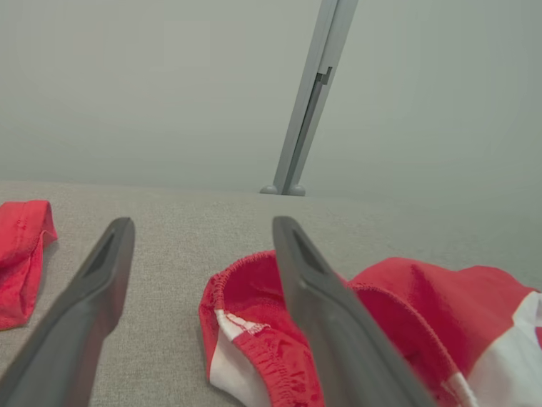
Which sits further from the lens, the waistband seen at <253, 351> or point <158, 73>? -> point <158, 73>
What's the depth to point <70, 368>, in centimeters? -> 5.7
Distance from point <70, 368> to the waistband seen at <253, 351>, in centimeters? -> 15.5
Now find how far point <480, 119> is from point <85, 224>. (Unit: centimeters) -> 89.0
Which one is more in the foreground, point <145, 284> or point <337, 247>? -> point <145, 284>
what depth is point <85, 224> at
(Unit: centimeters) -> 32.3
